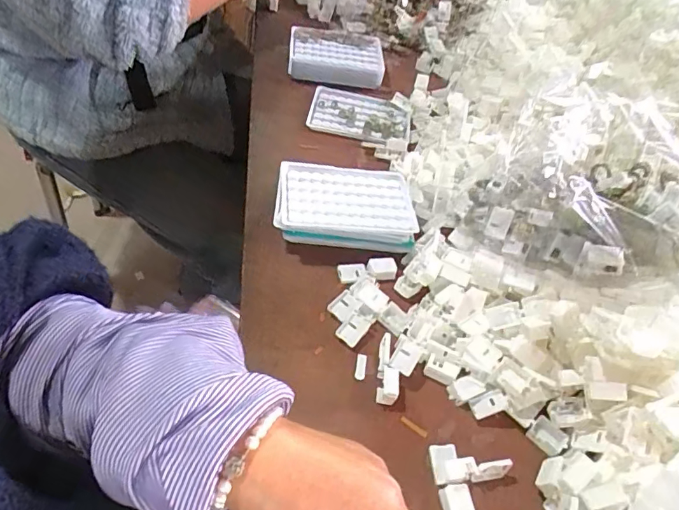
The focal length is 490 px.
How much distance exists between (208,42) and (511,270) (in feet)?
2.27

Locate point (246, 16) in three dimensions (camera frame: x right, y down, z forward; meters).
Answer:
(-0.304, -0.776, 1.601)

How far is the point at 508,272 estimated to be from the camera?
1.357 ft

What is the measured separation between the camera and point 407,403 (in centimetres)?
38.4

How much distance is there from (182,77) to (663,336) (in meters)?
0.75

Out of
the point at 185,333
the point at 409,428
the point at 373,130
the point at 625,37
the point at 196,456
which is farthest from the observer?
the point at 625,37

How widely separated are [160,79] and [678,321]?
2.445ft

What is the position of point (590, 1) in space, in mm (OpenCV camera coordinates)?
(401, -404, 801)

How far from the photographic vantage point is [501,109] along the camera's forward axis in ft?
2.12

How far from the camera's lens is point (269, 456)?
0.24 m

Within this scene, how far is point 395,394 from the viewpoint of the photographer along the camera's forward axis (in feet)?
1.22

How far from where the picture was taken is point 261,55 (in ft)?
2.50

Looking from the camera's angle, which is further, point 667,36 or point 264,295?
point 667,36

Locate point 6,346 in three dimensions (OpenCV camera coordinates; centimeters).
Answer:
(-20.0, 5.5, 28.5)

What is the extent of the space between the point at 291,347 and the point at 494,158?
32.1cm

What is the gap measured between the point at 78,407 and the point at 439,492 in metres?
0.24

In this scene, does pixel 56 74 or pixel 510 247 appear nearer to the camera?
pixel 510 247

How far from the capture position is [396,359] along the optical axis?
388 mm

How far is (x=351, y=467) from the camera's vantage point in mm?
250

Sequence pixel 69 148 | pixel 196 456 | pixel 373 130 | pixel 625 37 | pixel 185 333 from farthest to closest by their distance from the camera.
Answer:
pixel 69 148, pixel 625 37, pixel 373 130, pixel 185 333, pixel 196 456

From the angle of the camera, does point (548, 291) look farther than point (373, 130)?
No

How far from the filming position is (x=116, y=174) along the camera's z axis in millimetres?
778

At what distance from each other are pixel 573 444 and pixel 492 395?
0.07 metres
